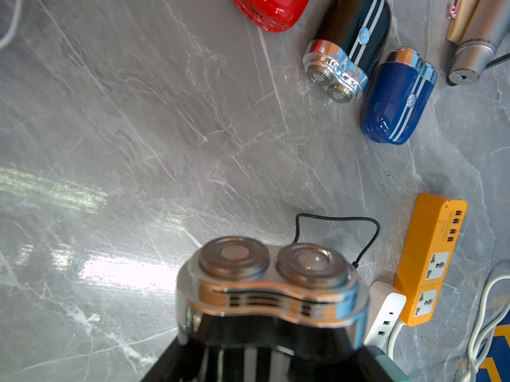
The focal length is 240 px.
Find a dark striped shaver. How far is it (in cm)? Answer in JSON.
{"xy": [341, 56], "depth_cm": 16.7}
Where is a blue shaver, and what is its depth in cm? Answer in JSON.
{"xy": [402, 86], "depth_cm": 19.8}
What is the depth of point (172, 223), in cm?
18.4
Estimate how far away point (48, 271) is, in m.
0.16
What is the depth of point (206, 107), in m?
0.17
